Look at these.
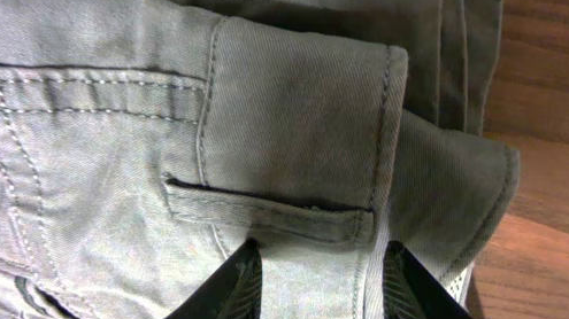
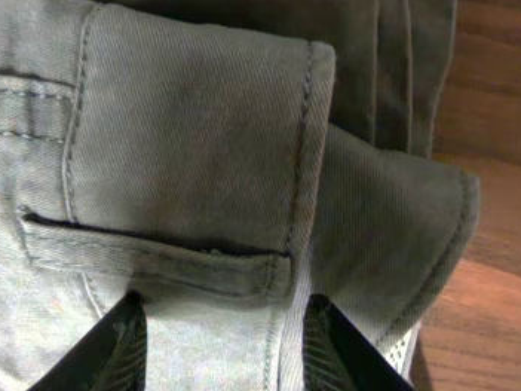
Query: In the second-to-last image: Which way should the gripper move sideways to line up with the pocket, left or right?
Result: left
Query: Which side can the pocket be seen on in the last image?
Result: left
